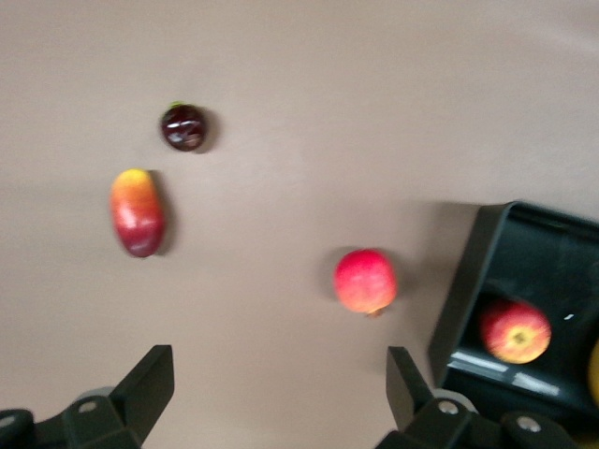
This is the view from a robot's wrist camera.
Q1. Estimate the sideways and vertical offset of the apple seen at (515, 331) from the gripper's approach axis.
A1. 25.1 cm to the right and 7.6 cm down

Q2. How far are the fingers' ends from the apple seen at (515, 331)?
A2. 35.3 cm

